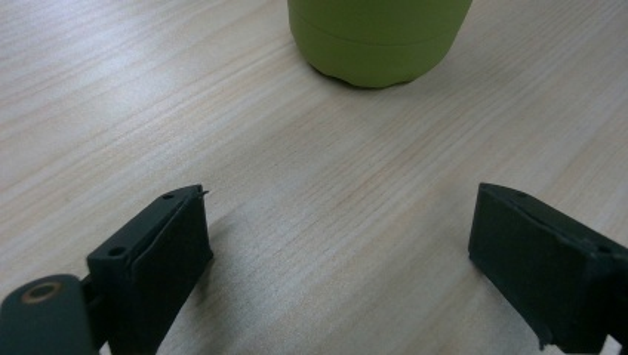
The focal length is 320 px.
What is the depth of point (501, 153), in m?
0.12
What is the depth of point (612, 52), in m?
0.15
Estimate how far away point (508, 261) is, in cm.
7.6
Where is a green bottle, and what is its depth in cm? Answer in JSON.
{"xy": [373, 42], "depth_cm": 11.1}
